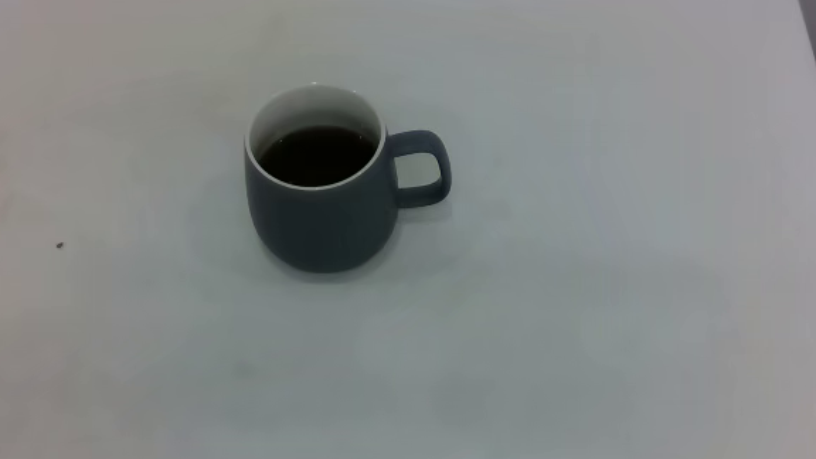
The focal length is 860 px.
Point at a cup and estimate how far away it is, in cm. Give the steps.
Pixel: (325, 230)
Opposite edges: (274, 96), (389, 236)
Span in the image = √((389 - 274)² + (236 - 96)²) = 181 px
Real span ≈ 11.3 cm
Depth = focal length · real span / span in the image = 860 · 11.3 / 181 = 53.7 cm
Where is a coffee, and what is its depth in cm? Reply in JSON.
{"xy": [316, 156], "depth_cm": 54.3}
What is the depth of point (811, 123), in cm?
63.7
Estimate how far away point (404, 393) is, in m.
0.522
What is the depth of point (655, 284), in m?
0.566
